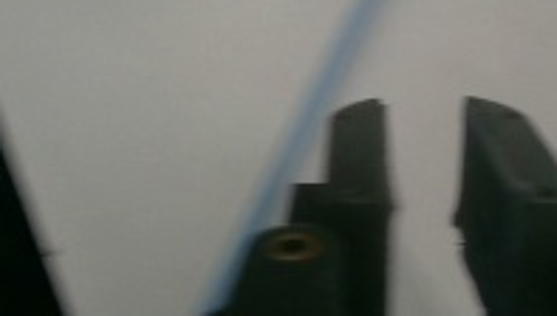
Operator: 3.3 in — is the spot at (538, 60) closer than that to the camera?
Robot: no
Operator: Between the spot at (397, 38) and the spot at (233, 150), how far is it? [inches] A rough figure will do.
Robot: about 2 in
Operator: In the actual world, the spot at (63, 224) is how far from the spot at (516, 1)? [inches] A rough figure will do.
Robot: about 6 in
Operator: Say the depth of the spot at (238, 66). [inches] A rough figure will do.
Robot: about 8 in
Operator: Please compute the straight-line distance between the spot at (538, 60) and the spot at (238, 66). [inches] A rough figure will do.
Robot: about 4 in
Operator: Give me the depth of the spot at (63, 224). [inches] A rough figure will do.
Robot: about 7 in
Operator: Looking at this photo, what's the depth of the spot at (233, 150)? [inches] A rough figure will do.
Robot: about 7 in
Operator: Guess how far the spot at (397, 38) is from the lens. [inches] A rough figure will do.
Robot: about 7 in
